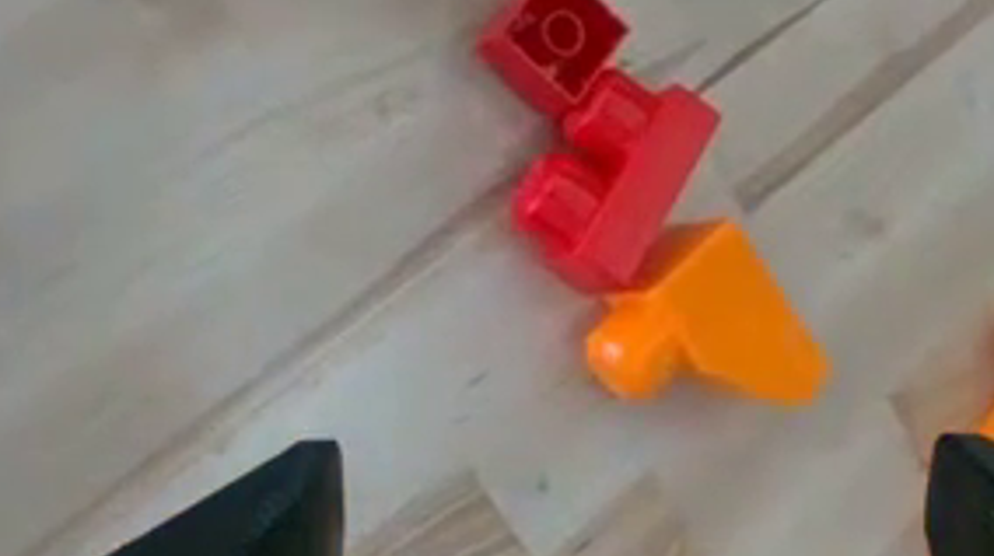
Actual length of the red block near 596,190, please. I'd put the red block near 596,190 at 59 millimetres.
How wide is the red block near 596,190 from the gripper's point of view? Around 37 millimetres, I'd say.
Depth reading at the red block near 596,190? 335 millimetres.
